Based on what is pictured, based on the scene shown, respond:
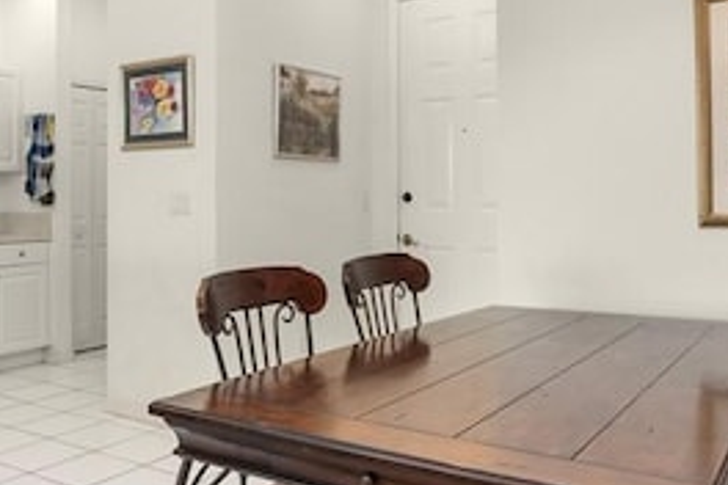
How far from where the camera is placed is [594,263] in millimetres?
3114

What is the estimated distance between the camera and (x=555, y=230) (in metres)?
3.20

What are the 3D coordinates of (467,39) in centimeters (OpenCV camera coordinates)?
(58, -115, 442)

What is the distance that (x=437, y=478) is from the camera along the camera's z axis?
48.7 inches

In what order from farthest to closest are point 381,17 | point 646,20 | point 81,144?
point 81,144, point 381,17, point 646,20

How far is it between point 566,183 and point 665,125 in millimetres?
430

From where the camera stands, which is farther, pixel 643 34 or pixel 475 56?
pixel 475 56

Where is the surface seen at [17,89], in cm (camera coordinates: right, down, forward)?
(-246, -109, 553)

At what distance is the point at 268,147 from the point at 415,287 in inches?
65.2

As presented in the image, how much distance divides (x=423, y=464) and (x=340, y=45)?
3.58 m

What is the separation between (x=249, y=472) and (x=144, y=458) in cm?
221

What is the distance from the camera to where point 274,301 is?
2172mm

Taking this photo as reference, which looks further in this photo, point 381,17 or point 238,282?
point 381,17

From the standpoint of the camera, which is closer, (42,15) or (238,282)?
(238,282)

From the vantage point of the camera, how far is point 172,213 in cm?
393

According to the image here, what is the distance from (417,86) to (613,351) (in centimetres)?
276

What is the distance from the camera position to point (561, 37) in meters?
3.15

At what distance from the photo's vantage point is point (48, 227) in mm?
5489

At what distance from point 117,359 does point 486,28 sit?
2.69m

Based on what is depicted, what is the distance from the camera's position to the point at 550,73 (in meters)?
3.18

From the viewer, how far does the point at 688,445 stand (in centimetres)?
131

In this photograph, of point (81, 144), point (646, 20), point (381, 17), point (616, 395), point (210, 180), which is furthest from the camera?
point (81, 144)

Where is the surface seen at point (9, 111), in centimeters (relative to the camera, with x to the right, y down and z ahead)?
(-249, -93, 546)
